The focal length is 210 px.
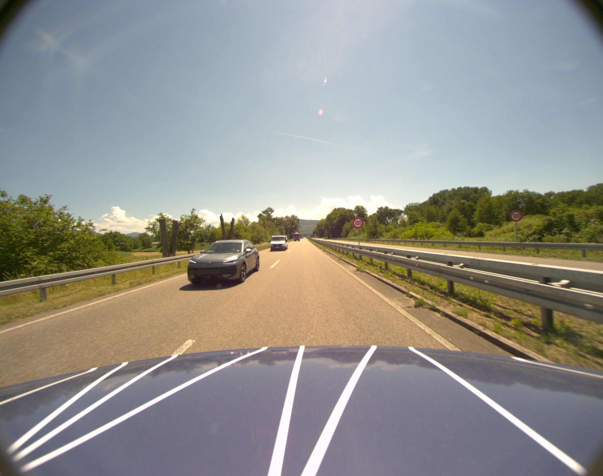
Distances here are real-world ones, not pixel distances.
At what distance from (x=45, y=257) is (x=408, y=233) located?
126 ft

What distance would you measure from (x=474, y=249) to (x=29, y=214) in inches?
1124

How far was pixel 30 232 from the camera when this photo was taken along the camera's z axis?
326 inches

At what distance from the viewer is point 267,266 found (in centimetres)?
1266

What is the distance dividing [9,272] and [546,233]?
2929 cm

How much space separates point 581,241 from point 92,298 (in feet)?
75.7

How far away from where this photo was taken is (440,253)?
634 inches

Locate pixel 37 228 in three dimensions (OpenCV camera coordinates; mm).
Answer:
(-12403, -575, 9909)

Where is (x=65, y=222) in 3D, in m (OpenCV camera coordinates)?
(-10.93, -0.82, 9.77)

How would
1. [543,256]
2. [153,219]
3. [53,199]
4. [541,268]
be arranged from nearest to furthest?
[541,268] < [53,199] < [543,256] < [153,219]

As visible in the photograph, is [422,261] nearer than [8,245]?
Yes

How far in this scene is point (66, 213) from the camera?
10.3 metres

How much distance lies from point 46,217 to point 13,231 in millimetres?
1002

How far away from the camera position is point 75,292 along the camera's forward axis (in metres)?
7.59

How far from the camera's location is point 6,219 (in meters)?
9.32

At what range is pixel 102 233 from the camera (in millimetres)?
13324

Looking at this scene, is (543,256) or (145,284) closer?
(145,284)

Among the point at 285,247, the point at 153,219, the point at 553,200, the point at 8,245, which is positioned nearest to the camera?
the point at 8,245

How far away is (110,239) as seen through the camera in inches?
545

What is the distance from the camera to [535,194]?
71811 millimetres

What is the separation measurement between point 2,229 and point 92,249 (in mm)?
4255

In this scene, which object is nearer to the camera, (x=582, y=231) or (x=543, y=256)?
(x=543, y=256)

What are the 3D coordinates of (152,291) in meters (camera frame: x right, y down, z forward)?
(-5.07, 1.74, 7.17)
